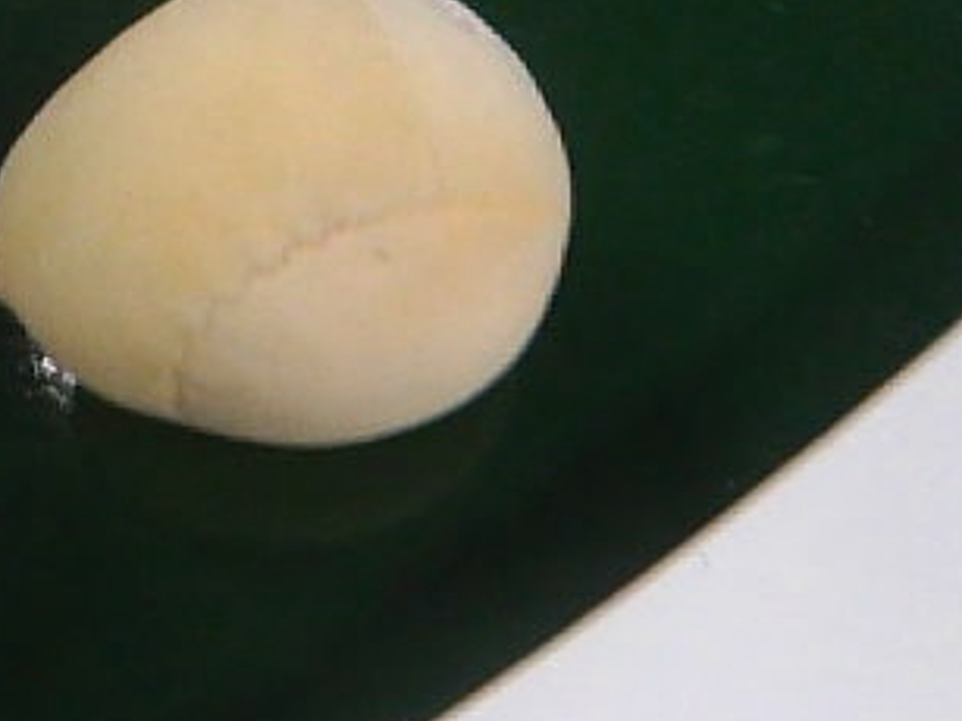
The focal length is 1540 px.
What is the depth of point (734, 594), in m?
0.262
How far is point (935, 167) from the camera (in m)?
0.295
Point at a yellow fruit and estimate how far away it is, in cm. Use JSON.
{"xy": [283, 199], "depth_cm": 22.2}
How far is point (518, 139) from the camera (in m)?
0.238
